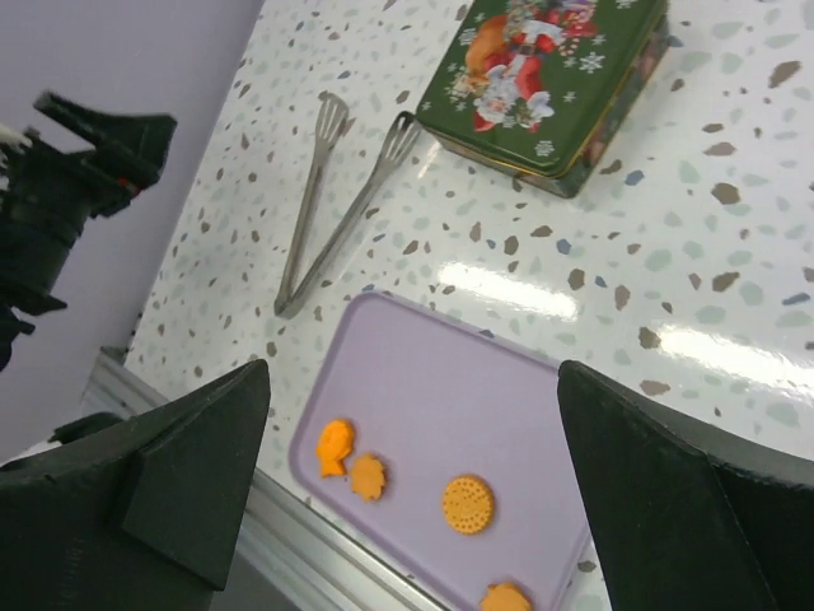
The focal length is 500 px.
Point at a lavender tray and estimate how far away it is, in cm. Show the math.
Pixel: (450, 401)
Edges: (406, 567), (501, 341)
Apparent span = √((501 - 406)² + (567 - 341)²) = 245 px
Physical span ≈ 22.4 cm
Distance from the camera = focal length × physical span / apparent span = 500 × 22.4 / 245 = 45.7 cm
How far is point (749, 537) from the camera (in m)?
0.06
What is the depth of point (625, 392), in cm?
11.5
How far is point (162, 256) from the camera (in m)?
0.82
